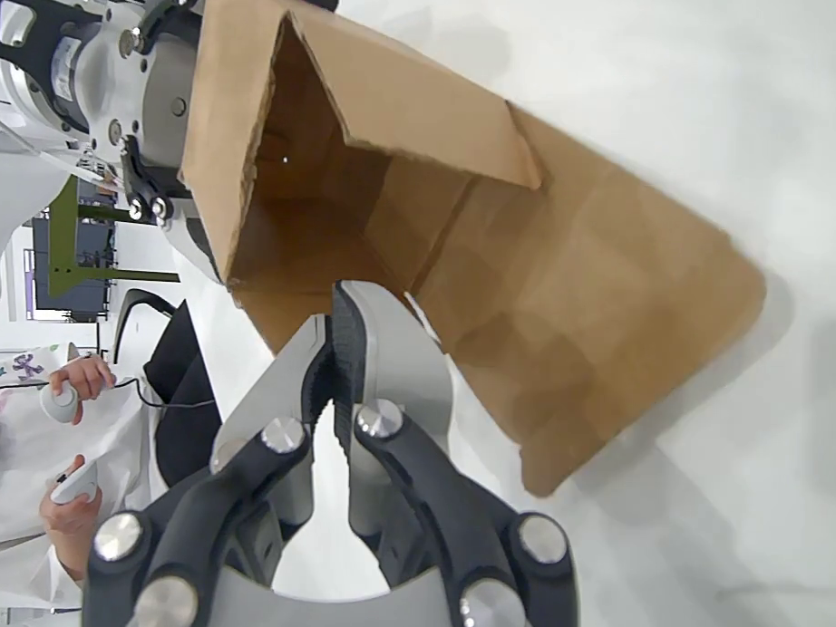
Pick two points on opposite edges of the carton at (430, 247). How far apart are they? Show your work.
Actual size ≈ 17.4 cm
Opposite edges: (191, 118), (682, 384)
Apparent size = √((682 − 191)² + (384 − 118)²) = 558 px
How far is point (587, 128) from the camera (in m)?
0.123
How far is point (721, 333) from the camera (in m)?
0.092
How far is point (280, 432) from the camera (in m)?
0.079
